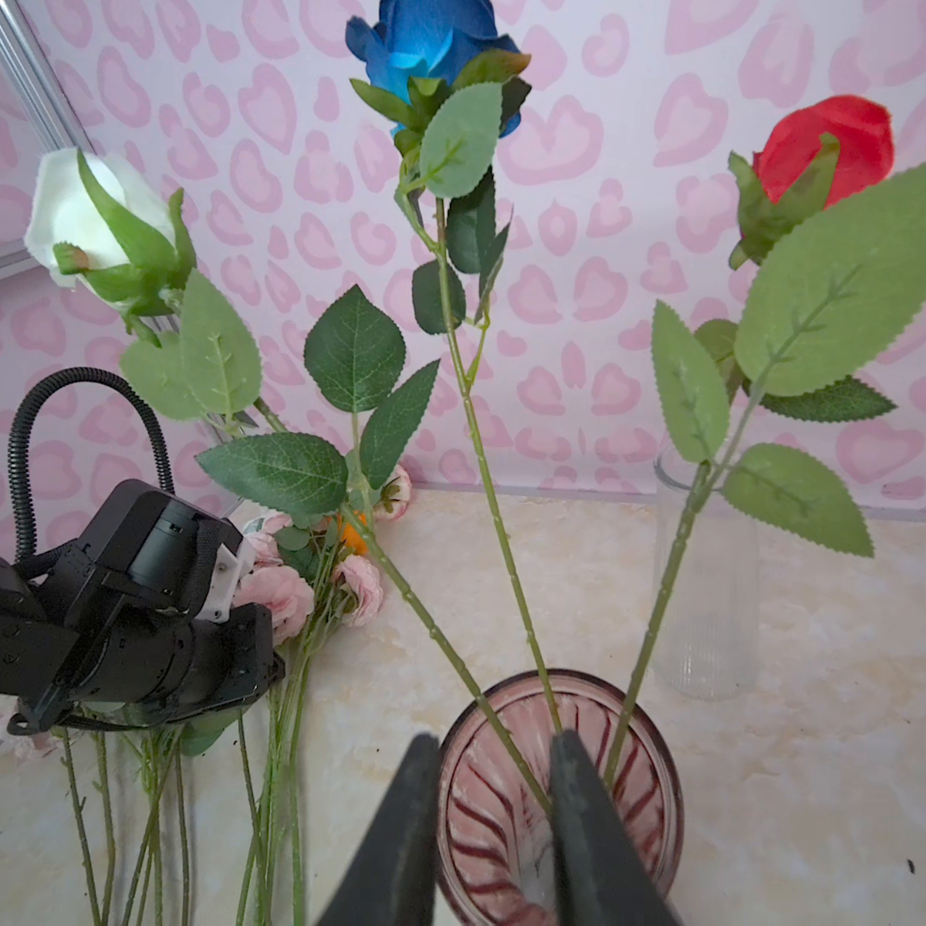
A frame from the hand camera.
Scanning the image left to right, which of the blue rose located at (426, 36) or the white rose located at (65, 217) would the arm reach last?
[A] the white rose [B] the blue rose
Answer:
B
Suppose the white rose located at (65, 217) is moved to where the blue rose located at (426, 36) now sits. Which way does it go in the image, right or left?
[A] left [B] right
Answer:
B
